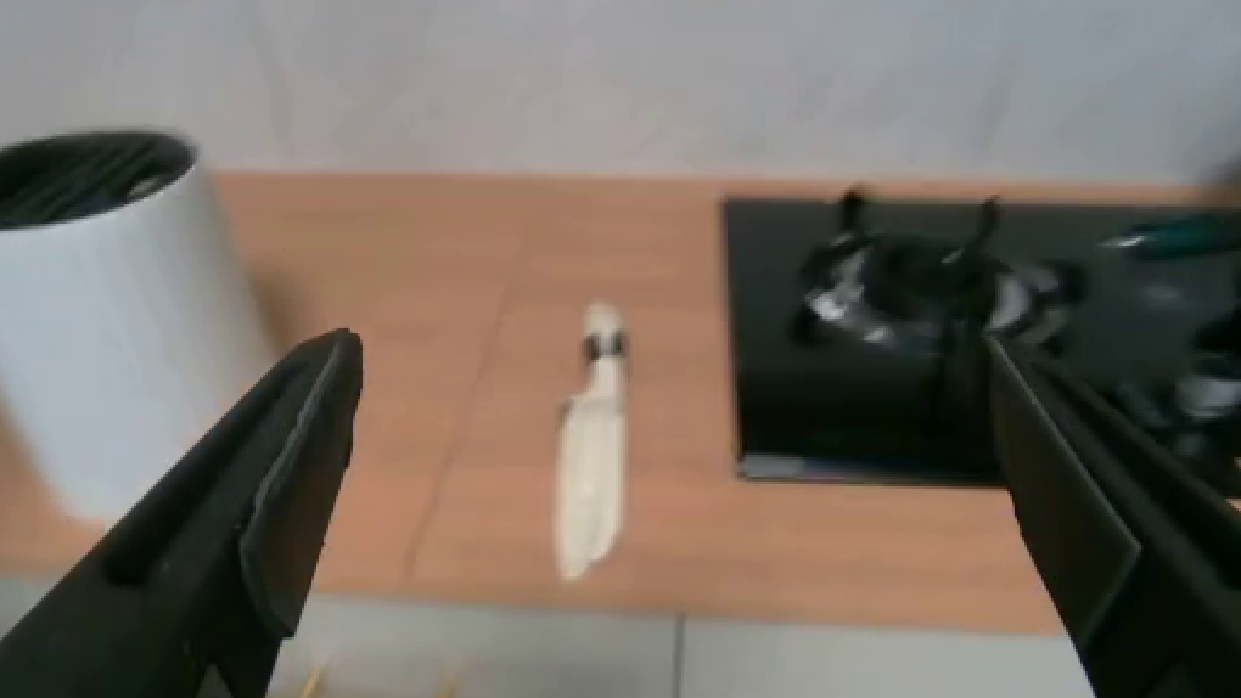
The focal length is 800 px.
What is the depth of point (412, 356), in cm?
58.4
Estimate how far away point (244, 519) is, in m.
0.083
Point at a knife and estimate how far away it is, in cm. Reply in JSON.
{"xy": [594, 443], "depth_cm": 49.3}
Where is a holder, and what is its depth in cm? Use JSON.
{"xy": [88, 310], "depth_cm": 40.8}
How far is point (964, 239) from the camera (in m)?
0.689
